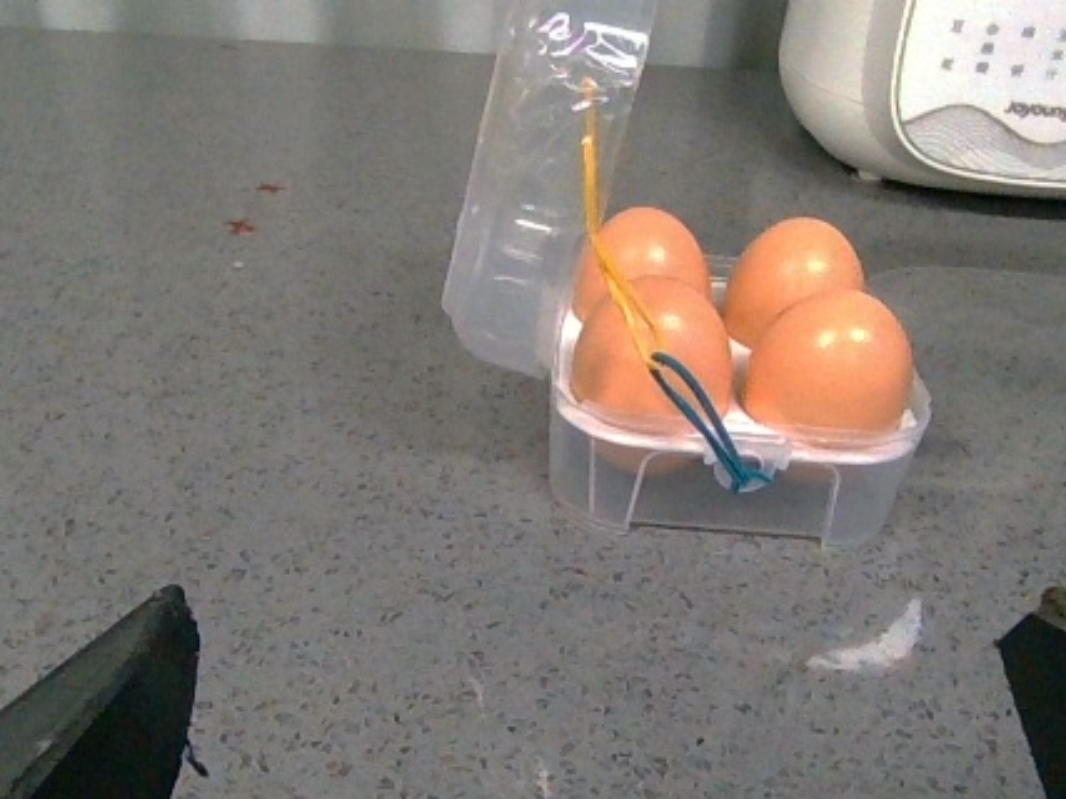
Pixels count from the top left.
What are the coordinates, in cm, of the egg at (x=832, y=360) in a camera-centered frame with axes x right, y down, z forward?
(7.8, -1.3, 24.4)
